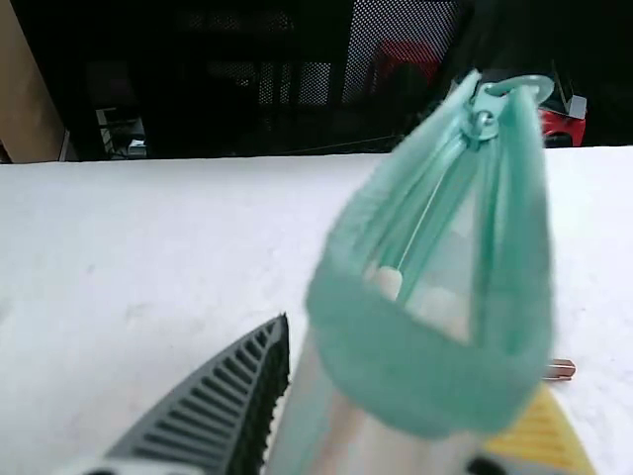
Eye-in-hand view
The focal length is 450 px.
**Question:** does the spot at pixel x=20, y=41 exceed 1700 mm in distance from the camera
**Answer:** No.

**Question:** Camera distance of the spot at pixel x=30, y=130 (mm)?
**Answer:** Approx. 982 mm.

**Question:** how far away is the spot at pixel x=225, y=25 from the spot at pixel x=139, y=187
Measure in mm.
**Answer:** Approx. 238 mm.

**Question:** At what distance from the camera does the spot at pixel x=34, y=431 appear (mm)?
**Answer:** Approx. 239 mm.

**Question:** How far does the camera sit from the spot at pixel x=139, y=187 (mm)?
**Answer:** Approx. 414 mm.

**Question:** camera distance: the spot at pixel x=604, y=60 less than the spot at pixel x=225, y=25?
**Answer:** No.

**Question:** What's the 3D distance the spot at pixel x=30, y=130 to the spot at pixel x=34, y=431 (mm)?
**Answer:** Approx. 944 mm.

